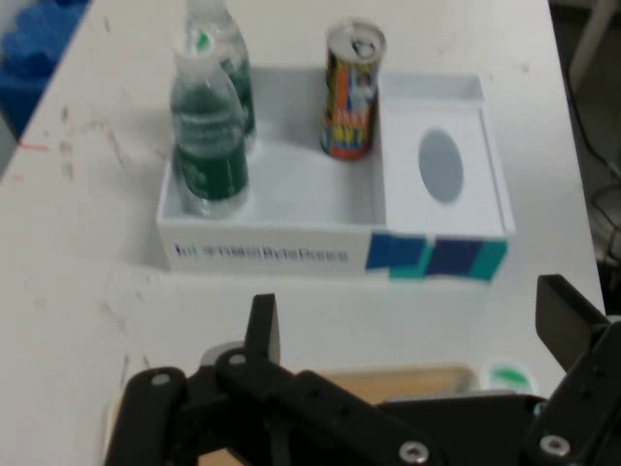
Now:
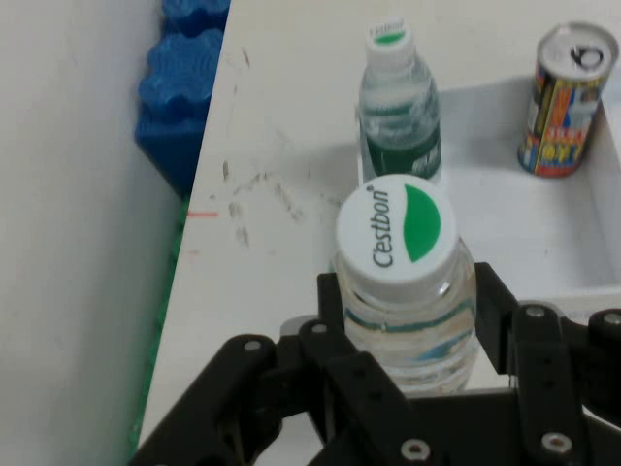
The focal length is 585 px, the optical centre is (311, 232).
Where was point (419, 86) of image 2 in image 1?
[227, 44]
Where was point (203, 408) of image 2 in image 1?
on the gripper
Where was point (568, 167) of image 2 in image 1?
[355, 151]
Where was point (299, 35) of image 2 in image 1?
[160, 18]
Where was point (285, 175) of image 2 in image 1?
[120, 126]
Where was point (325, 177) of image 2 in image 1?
[157, 132]
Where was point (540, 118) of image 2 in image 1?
[330, 100]
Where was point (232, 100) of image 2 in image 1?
[86, 58]
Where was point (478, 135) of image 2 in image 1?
[292, 118]
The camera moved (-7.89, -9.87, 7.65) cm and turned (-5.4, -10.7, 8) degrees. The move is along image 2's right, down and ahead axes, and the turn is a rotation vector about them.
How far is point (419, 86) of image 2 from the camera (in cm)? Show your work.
In image 1: (227, 44)
Lens distortion: small
With the camera's turn undone = (227, 44) rotated by (5.4, 10.7, -8) degrees = (306, -9)
Shift in x = 306 - 419 = -113 px
Pixels from centre = 306 - 311 = -5 px
Depth = (focal length * move right - pixels from centre * move ahead) / shift = (585 * (-7.89) - (-5) * 7.65) / (-113) = (-4615.65 - (-38.25)) / (-113) = -4577.4 / (-113) = 40.5 cm
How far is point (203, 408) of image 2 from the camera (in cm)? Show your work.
In image 1: it moves with the camera, so can't triangulate
Estimated depth ≈ 11.9 cm
